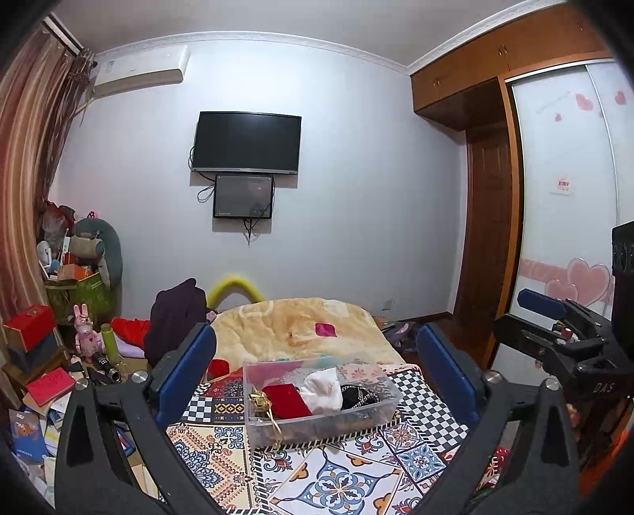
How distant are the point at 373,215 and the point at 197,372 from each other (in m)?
1.915

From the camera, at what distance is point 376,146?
1.810 m

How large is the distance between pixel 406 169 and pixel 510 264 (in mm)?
1208

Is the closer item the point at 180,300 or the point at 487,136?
the point at 180,300

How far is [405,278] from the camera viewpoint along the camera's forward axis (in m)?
2.107

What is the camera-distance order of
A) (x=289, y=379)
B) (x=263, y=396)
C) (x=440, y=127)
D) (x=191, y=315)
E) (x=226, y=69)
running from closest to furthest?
(x=263, y=396)
(x=289, y=379)
(x=191, y=315)
(x=226, y=69)
(x=440, y=127)

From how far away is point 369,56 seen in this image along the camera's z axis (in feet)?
5.311

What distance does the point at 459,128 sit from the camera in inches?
78.33

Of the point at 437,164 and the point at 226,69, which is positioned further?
the point at 437,164

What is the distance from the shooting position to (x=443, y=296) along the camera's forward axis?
2.328 metres

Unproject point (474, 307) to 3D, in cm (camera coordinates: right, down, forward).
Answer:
(155.0, 51.2, 200.9)

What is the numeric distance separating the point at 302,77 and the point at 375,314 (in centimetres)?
209.8

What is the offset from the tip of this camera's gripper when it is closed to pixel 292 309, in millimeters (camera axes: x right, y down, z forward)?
(-106, 189, 871)

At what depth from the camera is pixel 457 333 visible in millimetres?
2110

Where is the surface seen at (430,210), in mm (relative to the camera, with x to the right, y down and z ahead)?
(1056, -426, 2071)

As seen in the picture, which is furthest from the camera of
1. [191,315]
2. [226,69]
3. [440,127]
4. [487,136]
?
[440,127]

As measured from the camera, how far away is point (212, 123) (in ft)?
4.490

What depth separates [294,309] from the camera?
100.0 centimetres

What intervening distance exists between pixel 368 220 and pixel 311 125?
2.852ft

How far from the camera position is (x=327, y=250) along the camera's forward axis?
183.5 centimetres

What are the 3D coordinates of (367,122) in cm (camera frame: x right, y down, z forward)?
(41.3, -109.6, 175.6)

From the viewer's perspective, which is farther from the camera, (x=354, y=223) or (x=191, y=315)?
(x=354, y=223)

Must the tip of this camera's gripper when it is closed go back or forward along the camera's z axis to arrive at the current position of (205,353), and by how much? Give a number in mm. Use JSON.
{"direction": "back", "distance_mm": 29}

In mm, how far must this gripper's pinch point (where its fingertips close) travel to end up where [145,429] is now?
102

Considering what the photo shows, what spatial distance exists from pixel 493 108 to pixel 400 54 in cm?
95.8

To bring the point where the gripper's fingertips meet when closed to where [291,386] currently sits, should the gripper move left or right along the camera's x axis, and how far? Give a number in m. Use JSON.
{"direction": "left", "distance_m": 0.043}

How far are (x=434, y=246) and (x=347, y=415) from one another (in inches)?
84.98
